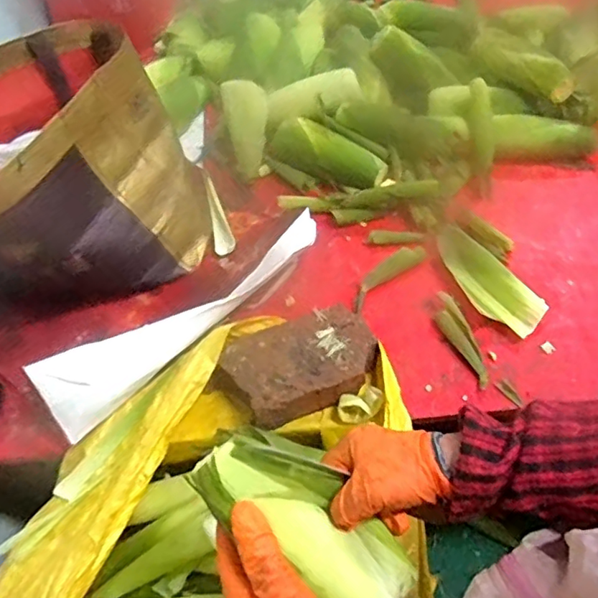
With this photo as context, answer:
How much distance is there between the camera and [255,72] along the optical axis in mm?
1077

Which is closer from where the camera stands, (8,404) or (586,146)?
(8,404)

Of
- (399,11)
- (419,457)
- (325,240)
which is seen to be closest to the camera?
(419,457)

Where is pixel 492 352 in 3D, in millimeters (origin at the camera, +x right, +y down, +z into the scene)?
(248, 67, 684)

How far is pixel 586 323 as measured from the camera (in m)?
0.68

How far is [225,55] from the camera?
3.605 ft

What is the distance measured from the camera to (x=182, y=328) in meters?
0.69

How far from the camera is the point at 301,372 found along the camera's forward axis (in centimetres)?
64.5

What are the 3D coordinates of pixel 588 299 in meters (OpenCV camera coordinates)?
(0.391, 0.001, 0.706)

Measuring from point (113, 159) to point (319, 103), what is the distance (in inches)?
13.78

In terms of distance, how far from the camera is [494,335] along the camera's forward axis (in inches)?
27.45

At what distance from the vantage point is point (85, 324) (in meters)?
0.80

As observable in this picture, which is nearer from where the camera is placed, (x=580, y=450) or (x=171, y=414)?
(x=580, y=450)

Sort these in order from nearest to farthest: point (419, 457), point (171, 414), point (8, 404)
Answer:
point (419, 457), point (171, 414), point (8, 404)

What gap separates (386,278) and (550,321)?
22.7 cm

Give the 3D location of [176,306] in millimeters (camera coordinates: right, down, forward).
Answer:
(-165, 8, 779)

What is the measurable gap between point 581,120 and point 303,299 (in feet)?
1.90

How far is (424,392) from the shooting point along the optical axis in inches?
26.30

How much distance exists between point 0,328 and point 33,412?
174mm

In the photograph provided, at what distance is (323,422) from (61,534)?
314 mm

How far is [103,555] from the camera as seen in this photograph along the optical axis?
59.6cm

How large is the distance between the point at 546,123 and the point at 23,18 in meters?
1.06

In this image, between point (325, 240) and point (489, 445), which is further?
point (325, 240)
